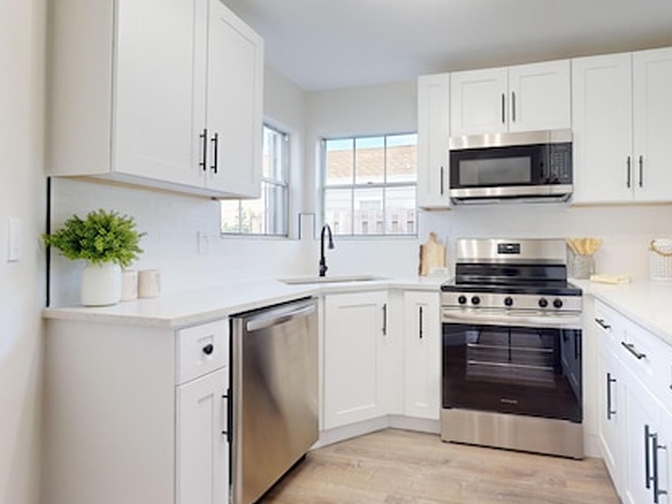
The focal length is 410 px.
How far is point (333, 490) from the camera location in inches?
81.1

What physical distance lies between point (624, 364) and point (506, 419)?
88 centimetres

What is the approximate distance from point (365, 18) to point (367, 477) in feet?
8.27

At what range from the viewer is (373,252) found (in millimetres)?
3332

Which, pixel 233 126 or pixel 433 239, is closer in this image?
pixel 233 126

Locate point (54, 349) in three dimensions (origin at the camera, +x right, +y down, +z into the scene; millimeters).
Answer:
(-1017, 358, 1754)

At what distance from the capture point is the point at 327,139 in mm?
3602

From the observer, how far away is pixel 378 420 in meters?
2.67

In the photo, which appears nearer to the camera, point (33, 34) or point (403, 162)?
point (33, 34)

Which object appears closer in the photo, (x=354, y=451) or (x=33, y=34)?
(x=33, y=34)

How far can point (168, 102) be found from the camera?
6.11ft

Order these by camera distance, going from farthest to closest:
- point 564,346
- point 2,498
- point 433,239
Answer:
point 433,239
point 564,346
point 2,498

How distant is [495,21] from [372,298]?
5.98ft

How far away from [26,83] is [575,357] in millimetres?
2744

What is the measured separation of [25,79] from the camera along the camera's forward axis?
1.67 m

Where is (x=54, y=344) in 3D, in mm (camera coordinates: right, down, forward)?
(-1018, 340, 1754)

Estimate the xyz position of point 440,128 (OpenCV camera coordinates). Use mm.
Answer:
(746, -869, 2754)

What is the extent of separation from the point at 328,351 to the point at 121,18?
1.82m

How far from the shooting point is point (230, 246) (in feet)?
9.01

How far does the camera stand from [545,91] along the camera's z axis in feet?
8.02

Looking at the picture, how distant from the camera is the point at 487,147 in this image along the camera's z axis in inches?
101

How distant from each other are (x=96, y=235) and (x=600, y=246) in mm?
2845

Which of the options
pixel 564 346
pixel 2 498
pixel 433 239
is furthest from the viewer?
pixel 433 239
